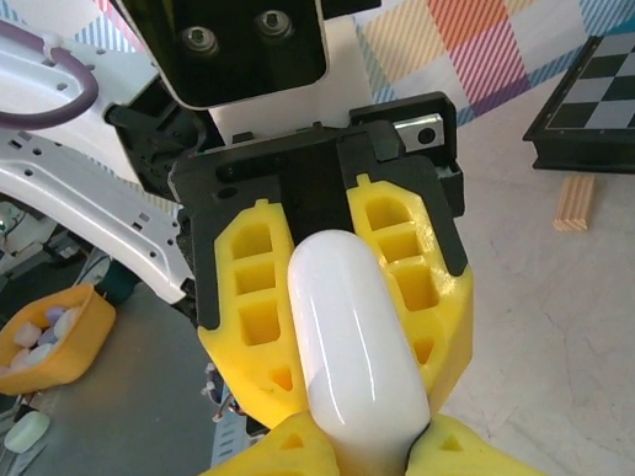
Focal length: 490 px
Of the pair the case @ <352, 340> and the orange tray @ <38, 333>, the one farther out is the orange tray.
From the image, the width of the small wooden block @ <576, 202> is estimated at 0.029 m.
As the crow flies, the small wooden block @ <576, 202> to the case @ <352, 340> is 0.426 m.
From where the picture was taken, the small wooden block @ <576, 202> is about 0.454 m away.
